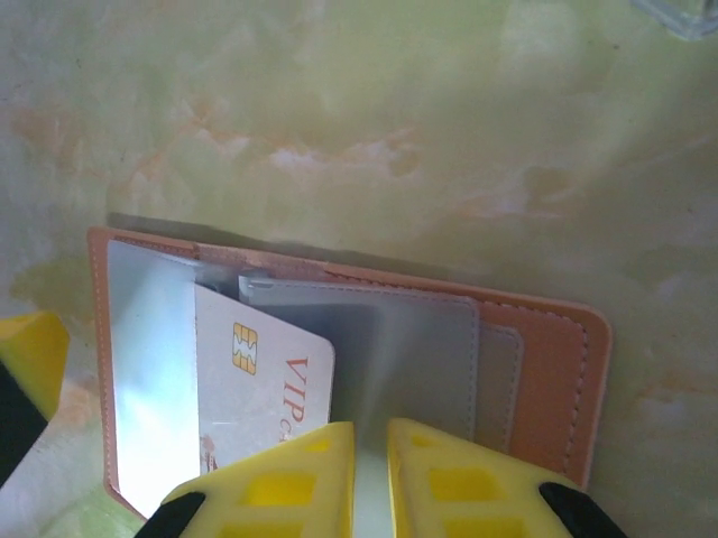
<question>The point at 119,307 and the point at 494,413: which of them is farther from the lens?</question>
<answer>the point at 119,307</answer>
<question>Does the point at 620,133 or the point at 387,481 sit farther from the camera?</question>
<answer>the point at 387,481</answer>
<question>Given the point at 321,352 and the point at 144,68, return the one closer to the camera.</question>
<answer>the point at 321,352</answer>
<question>How far is the point at 55,124 from me, looking through this camera, in inches?</question>
<answer>6.7 in</answer>
<question>Estimate how far the point at 494,413 lies from the point at 321,352 in the physical scene. Measure in inches.</question>
<answer>1.6 in</answer>
<question>What's the 3D distance the point at 387,481 to the point at 144,68, in inches?</question>
<answer>5.5 in</answer>
<question>Judging from the image, how far is the point at 55,124 from the point at 119,307, in inches?</question>
<answer>3.1 in</answer>
